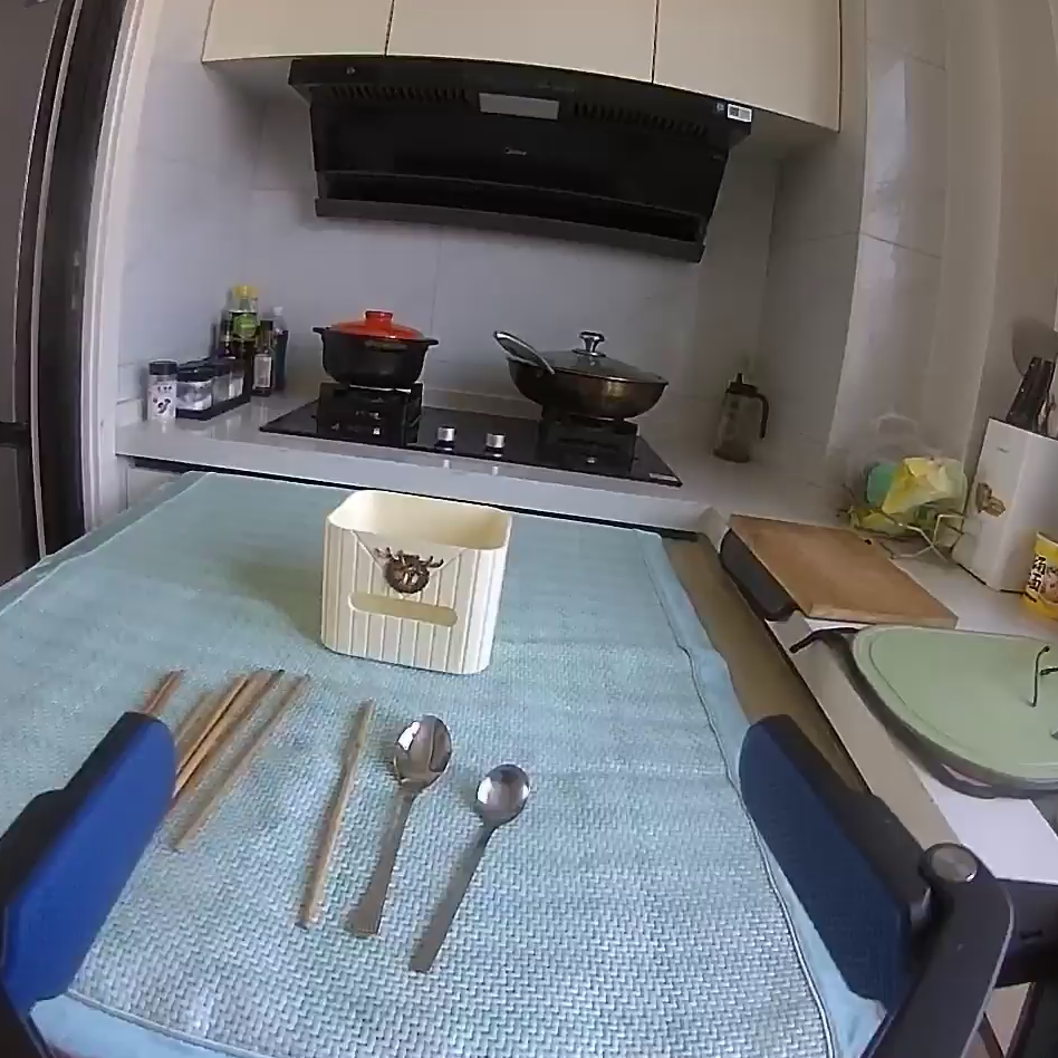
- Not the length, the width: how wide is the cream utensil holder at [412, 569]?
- The width of the cream utensil holder at [412, 569] is 15.9 centimetres.
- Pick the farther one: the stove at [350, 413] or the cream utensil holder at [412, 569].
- In terms of distance to the camera, between the stove at [350, 413] and the cream utensil holder at [412, 569] the larger belongs to the stove.
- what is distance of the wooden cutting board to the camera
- From where the picture was taken, the wooden cutting board is about 73.9 centimetres away.
